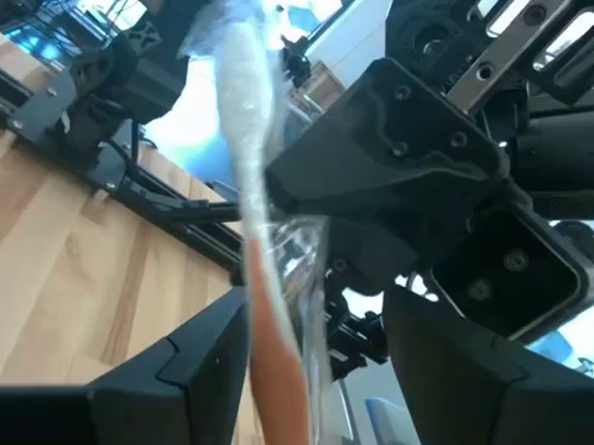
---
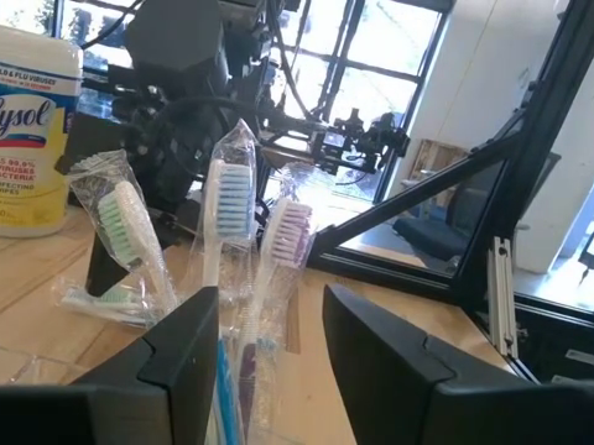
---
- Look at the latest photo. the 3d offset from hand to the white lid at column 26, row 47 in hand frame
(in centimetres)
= left 21.6, up 8.7, forward 32.0
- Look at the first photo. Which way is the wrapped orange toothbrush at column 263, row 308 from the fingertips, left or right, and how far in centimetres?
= left 1.4
